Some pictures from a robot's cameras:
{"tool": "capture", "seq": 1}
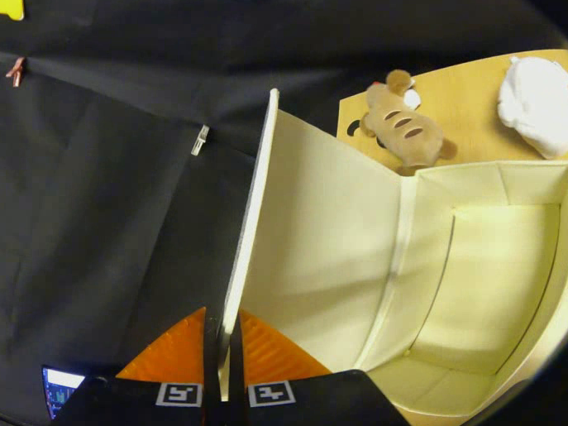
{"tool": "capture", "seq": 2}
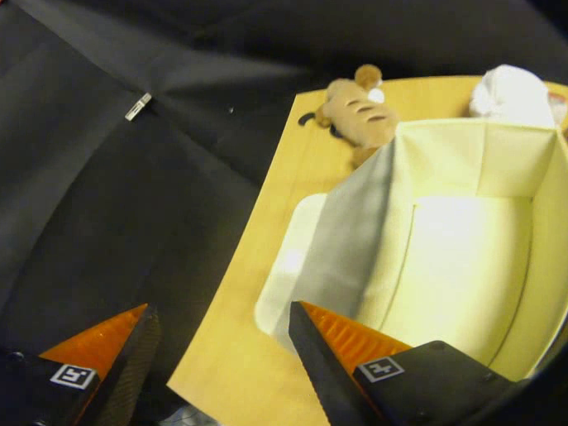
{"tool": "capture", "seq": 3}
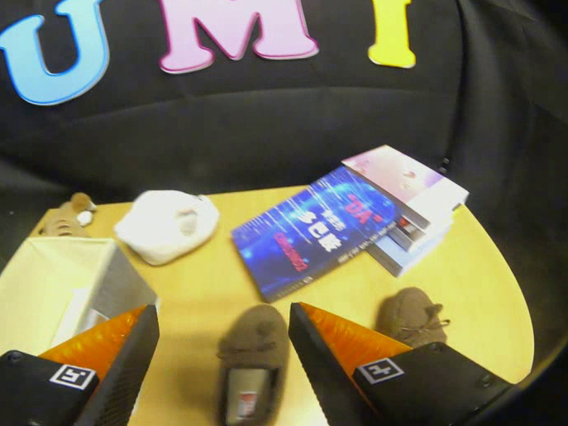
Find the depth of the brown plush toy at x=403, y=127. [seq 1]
43.5 cm
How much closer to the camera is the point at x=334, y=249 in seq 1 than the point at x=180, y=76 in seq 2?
42.0 cm
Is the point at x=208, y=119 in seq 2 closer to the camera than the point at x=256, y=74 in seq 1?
no
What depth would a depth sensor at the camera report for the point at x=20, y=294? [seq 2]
39.3 cm
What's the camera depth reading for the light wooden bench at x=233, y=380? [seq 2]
38.0 cm
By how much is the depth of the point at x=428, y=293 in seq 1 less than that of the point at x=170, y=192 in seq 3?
16.4 cm
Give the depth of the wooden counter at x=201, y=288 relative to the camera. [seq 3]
43.9 cm
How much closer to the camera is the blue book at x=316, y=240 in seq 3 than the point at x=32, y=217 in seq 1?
9.4 cm
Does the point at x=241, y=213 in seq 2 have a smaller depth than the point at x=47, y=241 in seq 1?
no
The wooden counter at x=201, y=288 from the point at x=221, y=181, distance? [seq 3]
37.7 cm
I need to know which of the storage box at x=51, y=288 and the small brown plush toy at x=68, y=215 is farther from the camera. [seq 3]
the small brown plush toy
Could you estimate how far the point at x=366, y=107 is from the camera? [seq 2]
44.1 cm
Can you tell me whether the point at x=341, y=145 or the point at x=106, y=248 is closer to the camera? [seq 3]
the point at x=106, y=248
